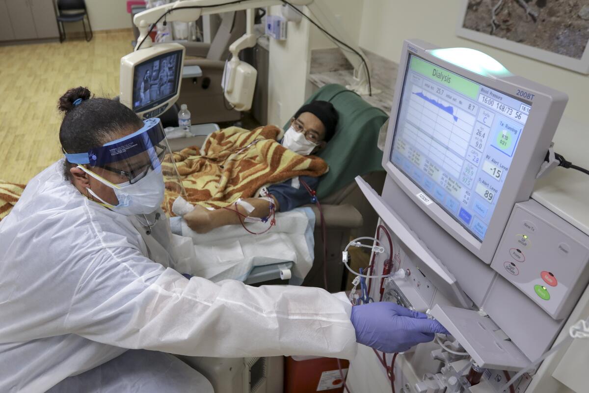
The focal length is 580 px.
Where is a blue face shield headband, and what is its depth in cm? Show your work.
Position in the image: (128, 152)
Endpoints: (68, 161), (166, 142)
Size in pixels = sqrt((166 - 68)**2 + (161 - 142)**2) = 100 px
Physical size ~ 22.0 cm
Distance = focal length * physical size / size in pixels = 580 * 22.0 / 100 = 127.6 cm
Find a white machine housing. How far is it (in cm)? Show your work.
Position in the image: (521, 160)
Endpoints: (482, 54), (489, 263)
Size in pixels = sqrt((489 - 482)**2 + (263 - 54)**2) = 209 px
Physical size ~ 35.4 cm
Distance = focal length * physical size / size in pixels = 580 * 35.4 / 209 = 98.2 cm
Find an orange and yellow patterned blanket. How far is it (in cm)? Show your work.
Position in the image: (238, 167)
Endpoints: (167, 186), (324, 161)
Size in pixels = sqrt((324 - 167)**2 + (186 - 161)**2) = 159 px
Physical size ~ 55.6 cm
Distance = focal length * physical size / size in pixels = 580 * 55.6 / 159 = 202.8 cm
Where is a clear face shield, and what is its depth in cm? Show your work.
Position in the image: (135, 170)
Endpoints: (66, 153), (181, 182)
Size in pixels = sqrt((181 - 66)**2 + (182 - 153)**2) = 119 px
Physical size ~ 27.0 cm
Distance = focal length * physical size / size in pixels = 580 * 27.0 / 119 = 131.6 cm
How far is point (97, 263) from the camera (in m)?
1.169
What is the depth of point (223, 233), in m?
1.790
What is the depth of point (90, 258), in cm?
117.1
